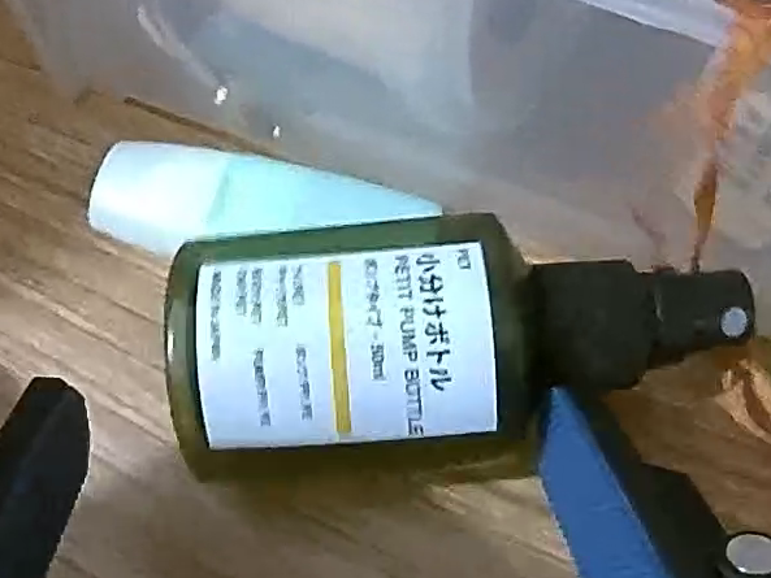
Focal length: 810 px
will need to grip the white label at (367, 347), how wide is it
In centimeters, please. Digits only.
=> 2.6
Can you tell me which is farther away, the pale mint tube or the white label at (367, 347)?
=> pale mint tube
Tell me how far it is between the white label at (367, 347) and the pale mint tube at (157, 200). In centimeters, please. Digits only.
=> 6.8
